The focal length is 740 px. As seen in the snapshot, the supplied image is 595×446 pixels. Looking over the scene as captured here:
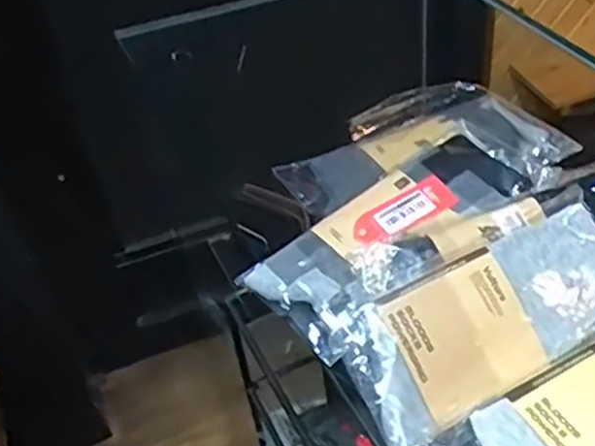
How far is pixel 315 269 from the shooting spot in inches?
18.81

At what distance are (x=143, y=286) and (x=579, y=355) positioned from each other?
1387 mm

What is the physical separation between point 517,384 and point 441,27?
132.8cm

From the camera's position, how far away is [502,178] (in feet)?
1.636

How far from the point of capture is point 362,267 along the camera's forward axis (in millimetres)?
445

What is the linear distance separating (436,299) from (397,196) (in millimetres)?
113

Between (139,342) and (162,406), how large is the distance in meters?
0.163

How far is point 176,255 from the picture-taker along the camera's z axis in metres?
1.679

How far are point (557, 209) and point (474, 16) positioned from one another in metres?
1.266

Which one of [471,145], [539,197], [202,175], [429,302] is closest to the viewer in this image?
[429,302]

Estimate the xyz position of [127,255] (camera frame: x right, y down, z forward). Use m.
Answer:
(-0.357, 0.070, 1.621)

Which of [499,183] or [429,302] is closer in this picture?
[429,302]

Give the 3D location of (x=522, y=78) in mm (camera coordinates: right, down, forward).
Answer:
(537, -346, 1714)

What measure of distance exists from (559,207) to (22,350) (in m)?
1.408

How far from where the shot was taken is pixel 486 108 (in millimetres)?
600

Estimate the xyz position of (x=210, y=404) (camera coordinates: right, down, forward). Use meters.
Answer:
(-0.204, 0.434, 1.778)

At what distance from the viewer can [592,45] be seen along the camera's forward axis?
68.68 inches

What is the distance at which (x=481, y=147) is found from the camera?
0.531 m

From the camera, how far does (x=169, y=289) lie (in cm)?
172.9

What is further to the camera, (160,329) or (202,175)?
(160,329)

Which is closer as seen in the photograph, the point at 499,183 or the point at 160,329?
the point at 499,183

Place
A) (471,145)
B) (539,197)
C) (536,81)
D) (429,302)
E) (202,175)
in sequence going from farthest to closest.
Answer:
(536,81)
(202,175)
(471,145)
(539,197)
(429,302)

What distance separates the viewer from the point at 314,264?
1.580 feet
